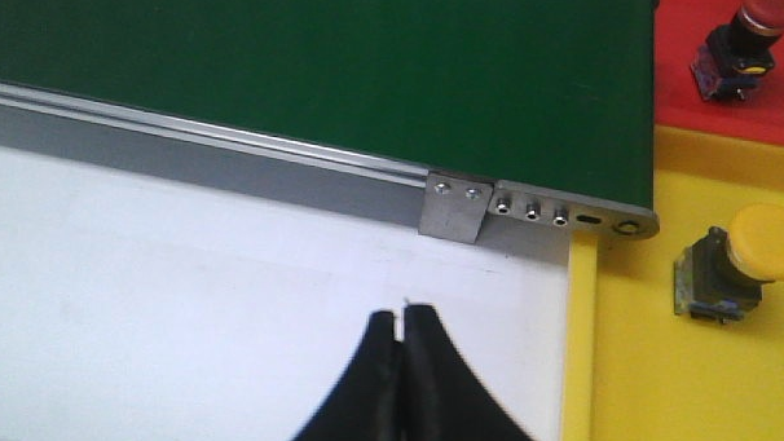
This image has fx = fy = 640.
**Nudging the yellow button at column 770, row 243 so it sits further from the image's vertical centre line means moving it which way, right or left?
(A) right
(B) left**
A

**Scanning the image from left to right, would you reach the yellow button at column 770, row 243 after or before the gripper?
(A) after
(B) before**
A

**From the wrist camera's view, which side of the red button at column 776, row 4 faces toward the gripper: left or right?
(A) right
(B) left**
B

